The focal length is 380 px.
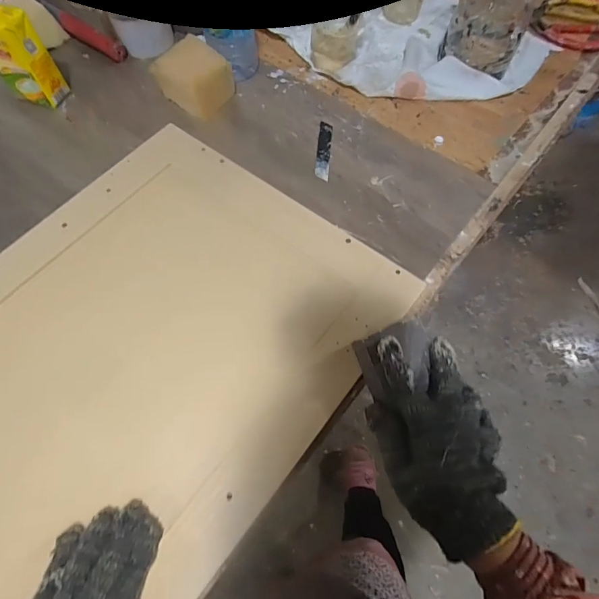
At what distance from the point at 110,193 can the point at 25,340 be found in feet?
0.616

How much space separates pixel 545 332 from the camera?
50.22 inches

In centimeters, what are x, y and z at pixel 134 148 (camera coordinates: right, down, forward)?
(-21.1, -19.3, 48.3)

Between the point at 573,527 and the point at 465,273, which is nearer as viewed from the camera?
the point at 573,527

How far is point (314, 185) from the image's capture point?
18.53 inches

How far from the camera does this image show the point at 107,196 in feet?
1.466

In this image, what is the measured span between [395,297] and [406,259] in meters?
0.063

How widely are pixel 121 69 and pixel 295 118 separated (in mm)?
282

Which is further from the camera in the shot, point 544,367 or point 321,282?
point 544,367

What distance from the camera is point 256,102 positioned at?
1.752ft

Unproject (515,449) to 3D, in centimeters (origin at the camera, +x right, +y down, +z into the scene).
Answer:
(64.0, 44.5, 111.9)

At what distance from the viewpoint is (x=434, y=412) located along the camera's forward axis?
306 mm

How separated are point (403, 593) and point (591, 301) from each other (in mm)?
1210

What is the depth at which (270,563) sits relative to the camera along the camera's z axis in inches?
40.28

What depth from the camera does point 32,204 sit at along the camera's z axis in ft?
1.533

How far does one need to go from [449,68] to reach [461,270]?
88.4 centimetres

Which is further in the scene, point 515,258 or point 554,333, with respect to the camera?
point 515,258

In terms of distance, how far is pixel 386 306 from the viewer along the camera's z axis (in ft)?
1.252

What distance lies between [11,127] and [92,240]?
245 millimetres

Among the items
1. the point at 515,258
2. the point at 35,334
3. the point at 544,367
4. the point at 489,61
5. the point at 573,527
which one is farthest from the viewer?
the point at 515,258

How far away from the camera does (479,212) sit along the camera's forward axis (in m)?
0.462

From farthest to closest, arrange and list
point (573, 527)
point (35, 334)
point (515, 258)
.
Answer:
point (515, 258) → point (573, 527) → point (35, 334)

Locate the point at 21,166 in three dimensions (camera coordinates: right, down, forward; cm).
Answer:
(-35.6, -17.0, 48.5)
